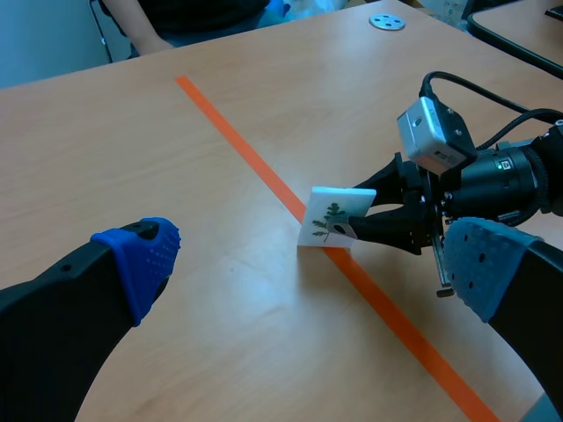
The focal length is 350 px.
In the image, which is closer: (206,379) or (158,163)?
(206,379)

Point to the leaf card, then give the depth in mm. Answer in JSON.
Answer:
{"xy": [330, 214], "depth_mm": 310}

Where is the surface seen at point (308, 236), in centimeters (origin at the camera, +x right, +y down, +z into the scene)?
(2.3, 1.8, 33.9)

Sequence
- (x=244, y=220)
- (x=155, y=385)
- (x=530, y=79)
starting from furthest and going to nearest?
(x=530, y=79), (x=244, y=220), (x=155, y=385)

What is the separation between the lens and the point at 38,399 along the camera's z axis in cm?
6.5

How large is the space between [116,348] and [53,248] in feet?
0.422

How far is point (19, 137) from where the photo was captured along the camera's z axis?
1.388 ft

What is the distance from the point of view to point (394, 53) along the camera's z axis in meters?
0.591

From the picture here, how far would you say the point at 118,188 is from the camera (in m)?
0.385

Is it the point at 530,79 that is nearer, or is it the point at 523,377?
the point at 523,377

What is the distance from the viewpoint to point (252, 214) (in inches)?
14.69

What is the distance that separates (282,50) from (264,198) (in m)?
0.319

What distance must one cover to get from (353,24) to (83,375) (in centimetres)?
72.2

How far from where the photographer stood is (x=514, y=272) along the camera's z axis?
0.083m

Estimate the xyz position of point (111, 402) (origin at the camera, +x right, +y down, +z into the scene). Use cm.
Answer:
(-13.2, 14.1, 26.1)

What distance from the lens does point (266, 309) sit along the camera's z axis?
31.1 cm

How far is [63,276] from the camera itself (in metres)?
0.071

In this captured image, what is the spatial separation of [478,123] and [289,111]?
0.890 feet
